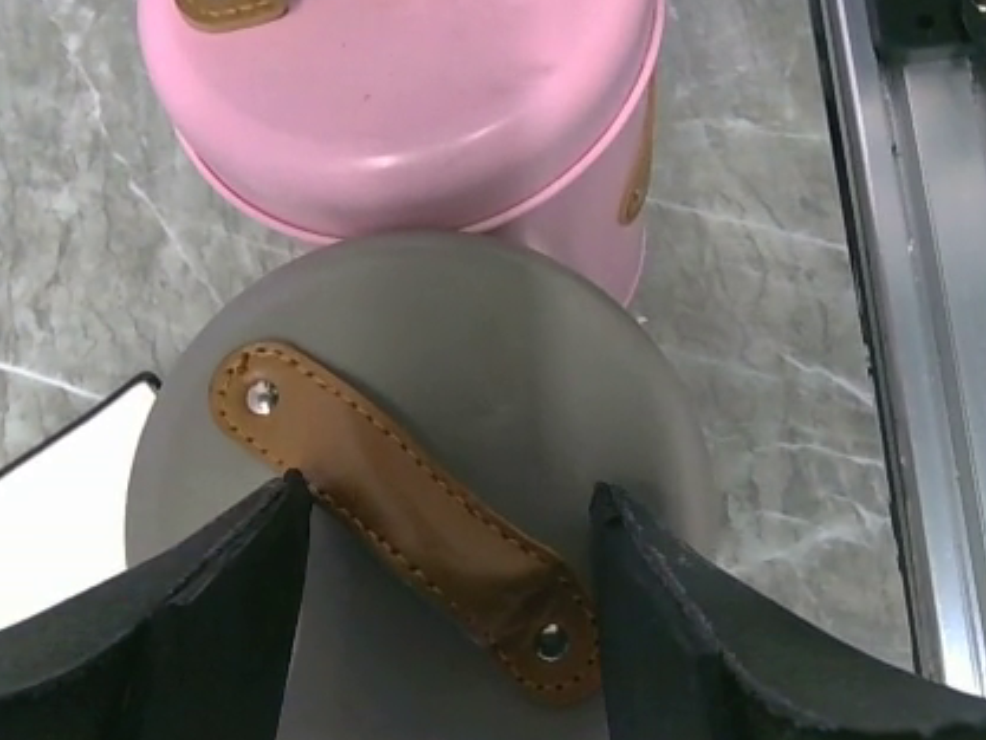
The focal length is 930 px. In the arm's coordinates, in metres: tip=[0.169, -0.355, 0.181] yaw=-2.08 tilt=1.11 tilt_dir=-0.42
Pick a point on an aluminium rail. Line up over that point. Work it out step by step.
Aluminium rail: at (961, 291)
Where the gripper would land: (447, 503)
Offset right in the image ≈ 0.137 m
Offset up in the image ≈ 0.087 m
Image right, in the arm's axes = (cos(yaw), sin(yaw)) = (cos(-2.08), sin(-2.08)) = (-0.487, -0.873)
Image up, in the arm's axes = (-sin(yaw), cos(yaw)) = (0.873, -0.487)
Move = offset right * image right + offset up * image up = 0.137 * (-0.487, -0.873) + 0.087 * (0.873, -0.487) = (0.009, -0.162) m
New position = tip + move = (0.169, -0.355) + (0.009, -0.162) = (0.178, -0.517) m
Length of the move = sqrt(0.009^2 + (-0.162)^2) = 0.162 m
Already lined up (within 0.02 m)? 0.162 >= 0.02, so no
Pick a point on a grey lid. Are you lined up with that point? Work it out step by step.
Grey lid: at (511, 355)
Where the gripper would land: (447, 503)
Offset right in the image ≈ 0.010 m
Offset up in the image ≈ 0.025 m
Image right, in the arm's axes = (cos(yaw), sin(yaw)) = (cos(-2.08), sin(-2.08)) = (-0.487, -0.873)
Image up, in the arm's axes = (-sin(yaw), cos(yaw)) = (0.873, -0.487)
Move = offset right * image right + offset up * image up = 0.010 * (-0.487, -0.873) + 0.025 * (0.873, -0.487) = (0.017, -0.021) m
New position = tip + move = (0.169, -0.355) + (0.017, -0.021) = (0.186, -0.376) m
Length of the move = sqrt(0.017^2 + (-0.021)^2) = 0.027 m
Lined up (within 0.02 m)? 0.027 >= 0.02, so no
